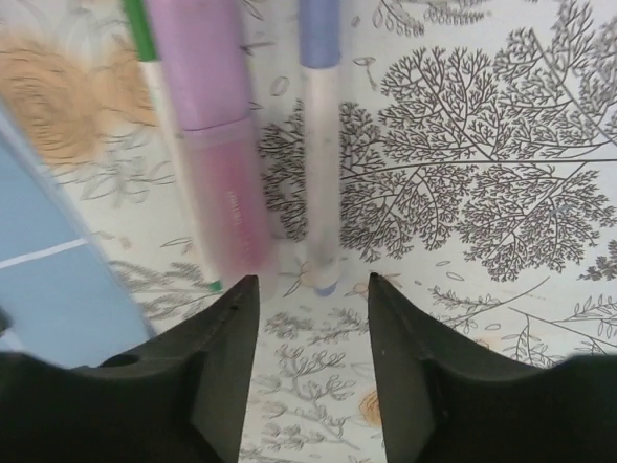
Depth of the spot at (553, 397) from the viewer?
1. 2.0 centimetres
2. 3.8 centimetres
2
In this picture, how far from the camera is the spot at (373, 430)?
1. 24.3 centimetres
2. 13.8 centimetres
1
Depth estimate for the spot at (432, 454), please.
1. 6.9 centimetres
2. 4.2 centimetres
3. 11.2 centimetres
1
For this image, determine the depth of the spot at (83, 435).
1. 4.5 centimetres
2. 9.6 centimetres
1
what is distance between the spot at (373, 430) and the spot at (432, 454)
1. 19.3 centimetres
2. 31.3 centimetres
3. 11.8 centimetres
1
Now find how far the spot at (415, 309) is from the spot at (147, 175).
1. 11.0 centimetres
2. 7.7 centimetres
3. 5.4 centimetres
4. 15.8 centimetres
1
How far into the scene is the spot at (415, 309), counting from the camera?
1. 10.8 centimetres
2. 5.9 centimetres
1
